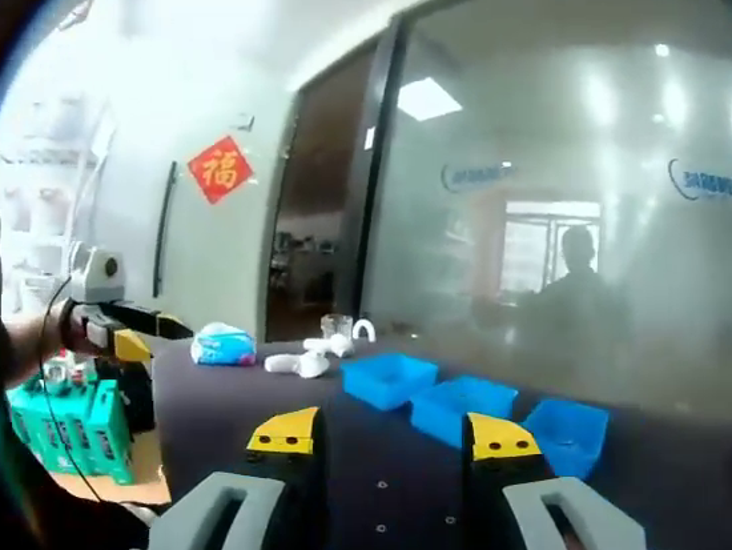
Please tell me the depth of point x=206, y=100 as seen from the camera. Measure in centimetres. 133.4
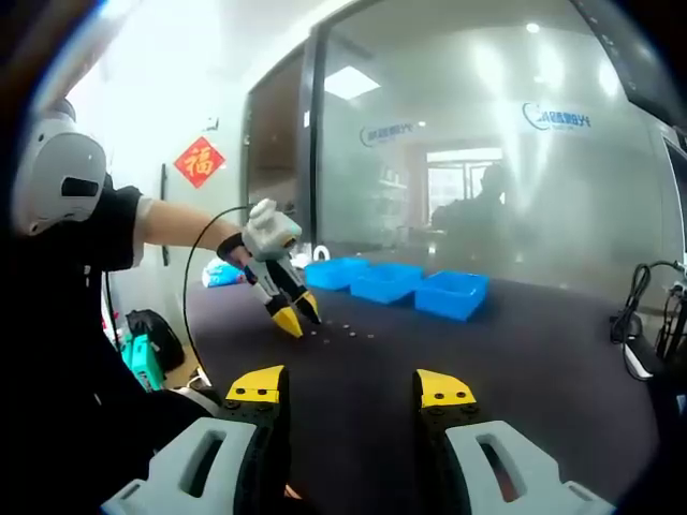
Please tell me the depth of point x=277, y=152 as seen from the camera. Measure in centimetres. 135.8
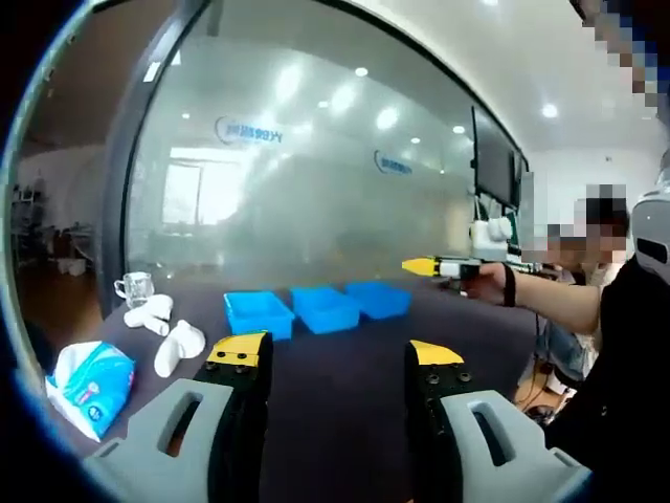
Please tell me the depth of point x=350, y=201 as seen from the camera. Measure in centimetres. 85.7
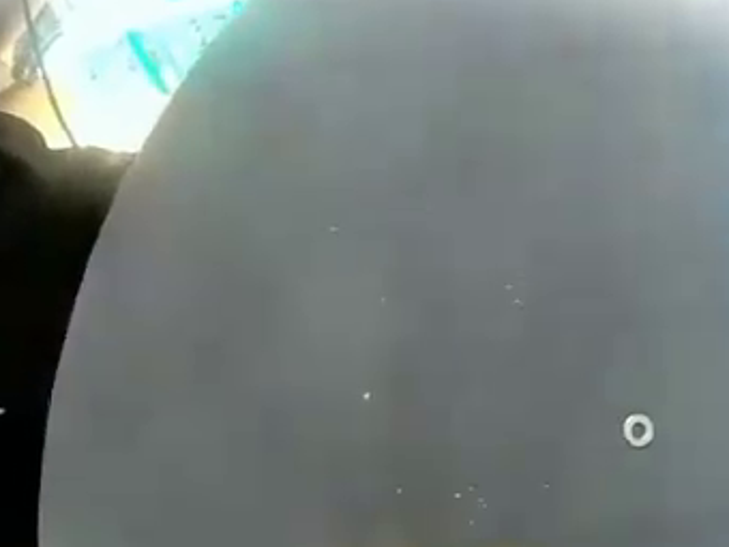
Please tell me the depth of point x=374, y=204 as seen from the camera. Measure in centimetres. 15.6
